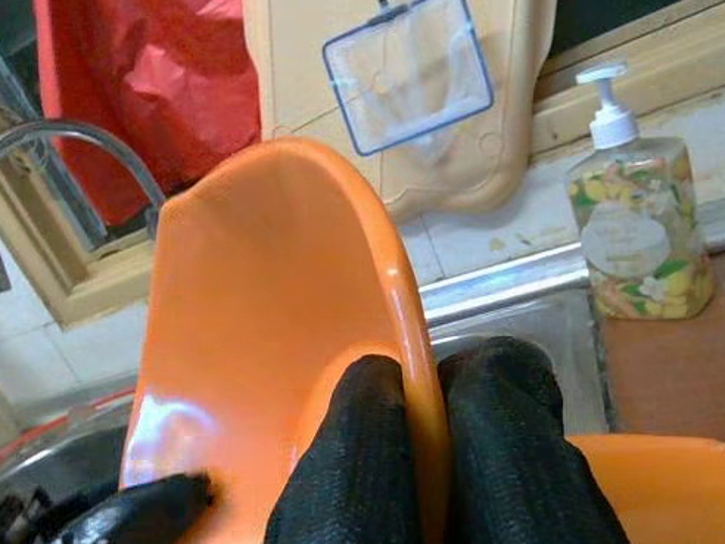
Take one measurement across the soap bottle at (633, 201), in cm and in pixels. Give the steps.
Real size ≈ 18.0 cm
Opposite edges: (606, 64), (657, 318)
Apparent size = √((657 - 606)² + (318 - 64)²) = 259 px
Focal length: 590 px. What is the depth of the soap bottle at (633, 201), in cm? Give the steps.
Depth = focal length × real size / apparent size = 590 × 18.0 / 259 = 41.0 cm
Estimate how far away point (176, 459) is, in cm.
24.1
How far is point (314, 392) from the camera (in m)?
0.208
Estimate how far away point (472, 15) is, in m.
0.493
